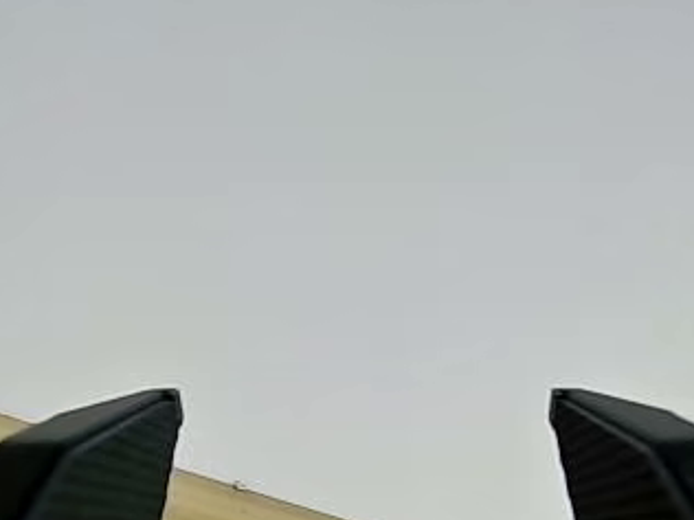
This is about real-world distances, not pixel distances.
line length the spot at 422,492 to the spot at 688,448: 663 mm
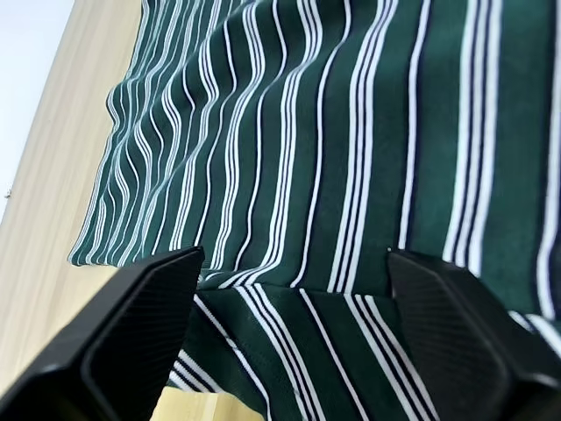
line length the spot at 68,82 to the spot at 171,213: 468 mm
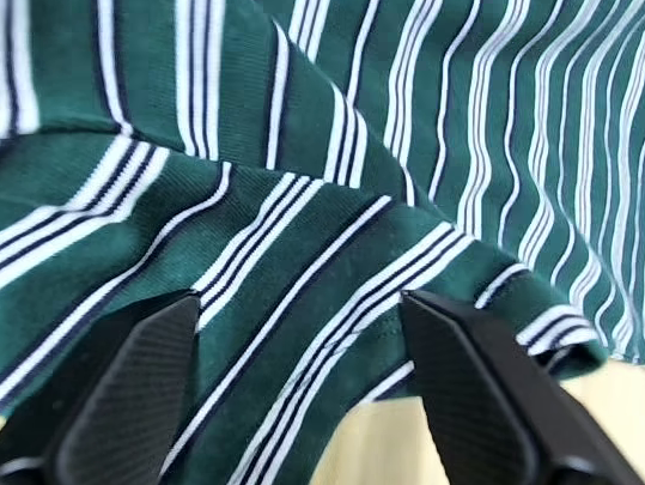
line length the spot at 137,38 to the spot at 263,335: 83 mm
